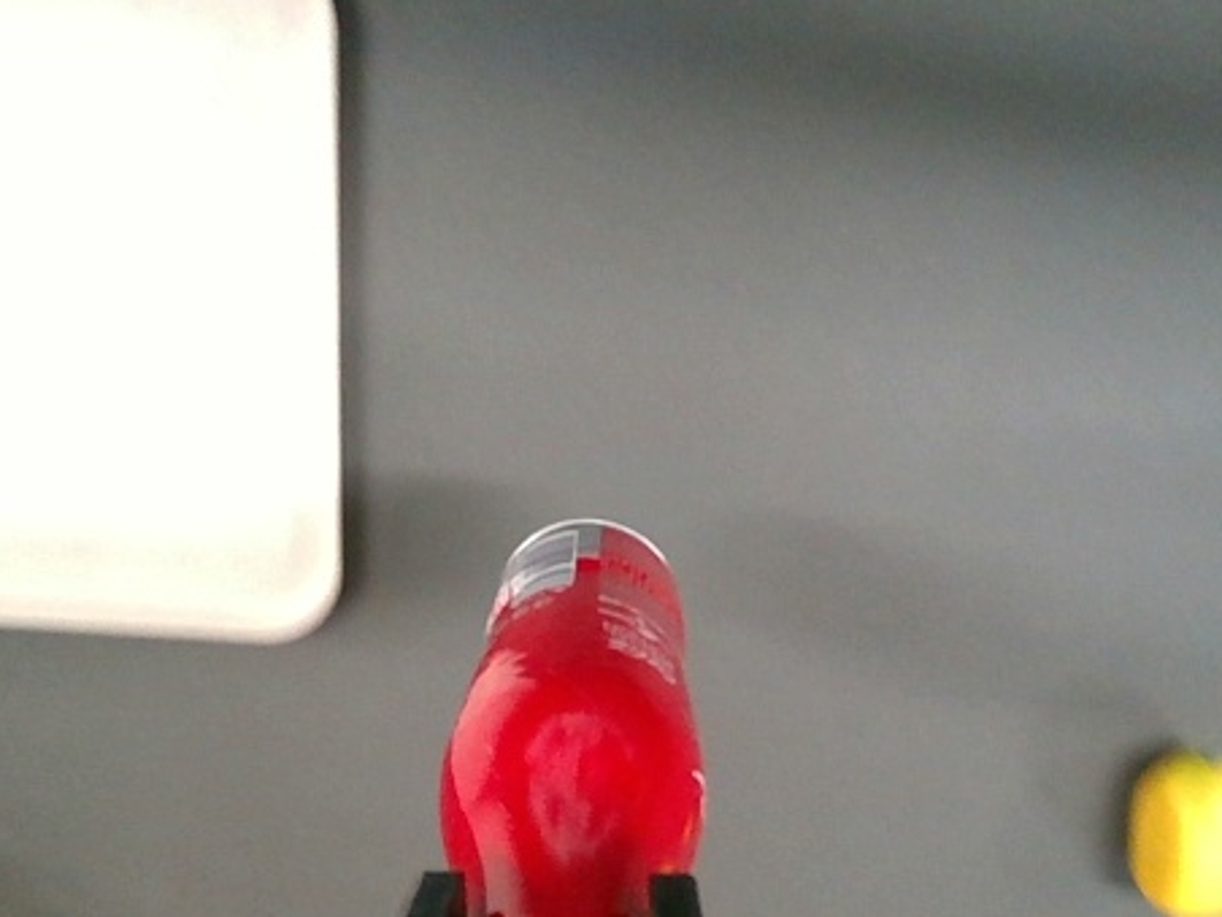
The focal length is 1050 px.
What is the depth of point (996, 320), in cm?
41.1
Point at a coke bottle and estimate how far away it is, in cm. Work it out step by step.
Location: (574, 739)
Endpoints: (447, 862), (693, 862)
Size in the image = 693 - 447 = 246 px
Real size ~ 4.2 cm
Depth = focal length * real size / size in the image = 1050 * 4.2 / 246 = 17.9 cm
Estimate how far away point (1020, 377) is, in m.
0.419
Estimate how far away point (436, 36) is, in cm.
36.8
